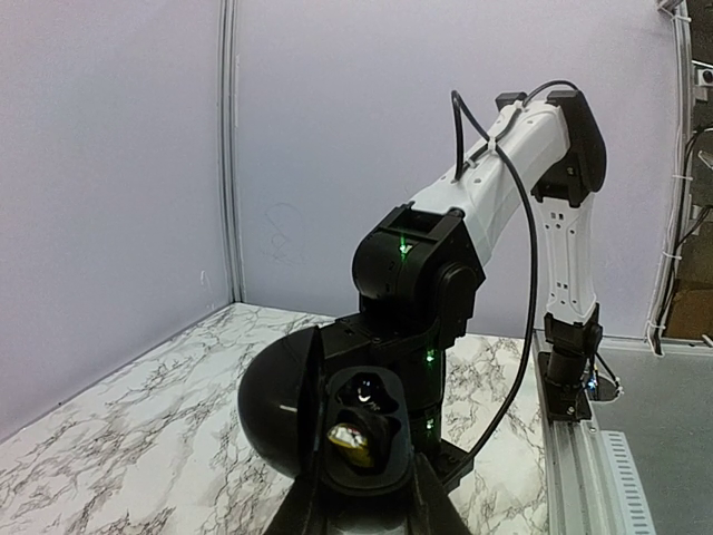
Query: What distance separates pixel (x=206, y=165) from the camera? Use m. No need to be exact. Leave out the unit.
Result: 0.82
Query: I'd like the distance from the camera to pixel (x=243, y=437). Use m. No need to be exact. Leave out the unit.
Result: 0.45
Query: If I'm looking through this camera, how far away is pixel (x=334, y=42)? Use m. No need to be exact. Leave out the unit.
Result: 0.72
Query: Does the camera see pixel (x=407, y=253) from a shorter distance than pixel (x=519, y=349)? (Y/N)
Result: Y
